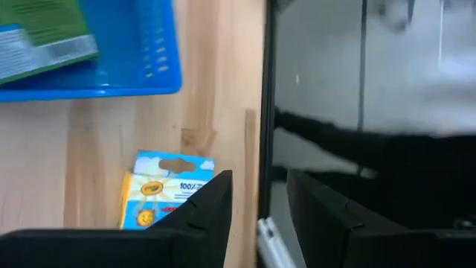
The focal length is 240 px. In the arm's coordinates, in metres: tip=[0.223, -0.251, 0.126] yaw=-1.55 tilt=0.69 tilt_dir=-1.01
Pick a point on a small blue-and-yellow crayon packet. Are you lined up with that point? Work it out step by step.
Small blue-and-yellow crayon packet: pixel (161, 190)
Where the gripper would land if lowered vertically: (170, 156)
Offset right in the picture ≈ -0.014 m
Offset up in the picture ≈ -0.025 m
Picture right, in the arm's axes = (cos(yaw), sin(yaw)) = (cos(-1.55), sin(-1.55)) = (0.021, -1.000)
Picture up, in the arm's axes = (-sin(yaw), cos(yaw)) = (1.000, 0.021)
Move = offset right · picture right + offset up · picture up = -0.014 · (0.021, -1.000) + (-0.025) · (1.000, 0.021) = (-0.025, 0.013) m
Goal = tip + move = (0.223, -0.251) + (-0.025, 0.013) = (0.198, -0.238) m
Length of the move = √((-0.025)² + 0.013²) = 0.028 m
Lined up (within 0.02 m)? 0.028 ≥ 0.02, so no
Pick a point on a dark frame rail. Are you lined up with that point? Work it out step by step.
Dark frame rail: pixel (265, 112)
Where the gripper would land if lowered vertically: (170, 156)
Offset right in the picture ≈ 0.117 m
Offset up in the picture ≈ 0.045 m
Picture right, in the arm's axes = (cos(yaw), sin(yaw)) = (cos(-1.55), sin(-1.55)) = (0.021, -1.000)
Picture up, in the arm's axes = (-sin(yaw), cos(yaw)) = (1.000, 0.021)
Move = offset right · picture right + offset up · picture up = 0.117 · (0.021, -1.000) + 0.045 · (1.000, 0.021) = (0.047, -0.116) m
Goal = tip + move = (0.223, -0.251) + (0.047, -0.116) = (0.270, -0.367) m
Length of the move = √(0.047² + (-0.116)²) = 0.125 m
Lined up (within 0.02 m)? 0.125 ≥ 0.02, so no
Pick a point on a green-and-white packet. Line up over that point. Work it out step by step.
Green-and-white packet: pixel (37, 33)
Where the gripper would land if lowered vertically: (170, 156)
Offset right in the picture ≈ -0.088 m
Offset up in the picture ≈ 0.081 m
Picture right, in the arm's axes = (cos(yaw), sin(yaw)) = (cos(-1.55), sin(-1.55)) = (0.021, -1.000)
Picture up, in the arm's axes = (-sin(yaw), cos(yaw)) = (1.000, 0.021)
Move = offset right · picture right + offset up · picture up = -0.088 · (0.021, -1.000) + 0.081 · (1.000, 0.021) = (0.079, 0.090) m
Goal = tip + move = (0.223, -0.251) + (0.079, 0.090) = (0.302, -0.161) m
Length of the move = √(0.079² + 0.090²) = 0.120 m
Already lined up (within 0.02 m)? 0.120 ≥ 0.02, so no
